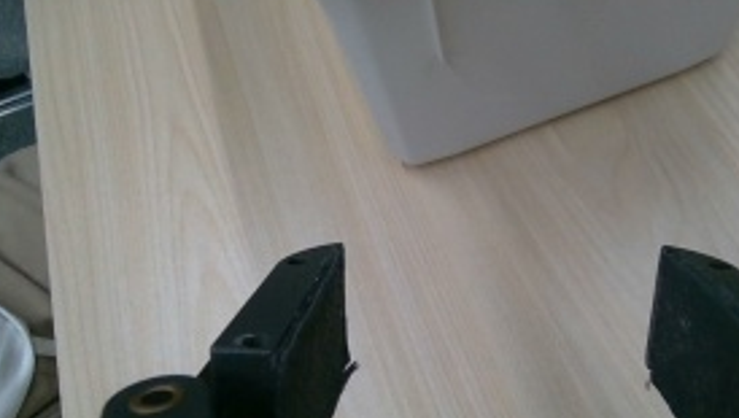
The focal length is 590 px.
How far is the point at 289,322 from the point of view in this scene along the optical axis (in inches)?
3.02

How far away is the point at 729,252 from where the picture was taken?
20.6cm

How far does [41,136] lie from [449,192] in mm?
211

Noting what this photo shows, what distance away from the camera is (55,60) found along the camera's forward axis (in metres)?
0.34

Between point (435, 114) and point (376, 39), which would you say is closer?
point (376, 39)

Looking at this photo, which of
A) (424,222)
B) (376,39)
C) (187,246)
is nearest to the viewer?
(376,39)

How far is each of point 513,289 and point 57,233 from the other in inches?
8.22

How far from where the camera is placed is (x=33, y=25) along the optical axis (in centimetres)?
36.1

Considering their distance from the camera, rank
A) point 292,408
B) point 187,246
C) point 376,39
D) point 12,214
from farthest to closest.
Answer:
point 12,214 > point 187,246 > point 376,39 > point 292,408

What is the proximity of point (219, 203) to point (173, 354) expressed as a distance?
2.71 inches

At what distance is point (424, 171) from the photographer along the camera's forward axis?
0.26 metres

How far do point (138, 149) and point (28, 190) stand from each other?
0.497 ft

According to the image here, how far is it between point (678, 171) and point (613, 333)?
75 millimetres

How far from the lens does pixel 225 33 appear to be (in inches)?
12.64

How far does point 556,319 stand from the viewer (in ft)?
0.69

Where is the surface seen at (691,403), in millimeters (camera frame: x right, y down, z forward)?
(48, 29, 81)

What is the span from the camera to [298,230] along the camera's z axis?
0.842 ft

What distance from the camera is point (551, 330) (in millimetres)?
210

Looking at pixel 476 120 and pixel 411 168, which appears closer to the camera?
pixel 476 120

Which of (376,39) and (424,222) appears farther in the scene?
(424,222)

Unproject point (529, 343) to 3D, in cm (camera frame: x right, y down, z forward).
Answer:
(5.9, 5.0, 20.9)

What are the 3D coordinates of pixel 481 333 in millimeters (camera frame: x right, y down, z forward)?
(42, 47, 215)

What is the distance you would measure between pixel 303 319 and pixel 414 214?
171mm
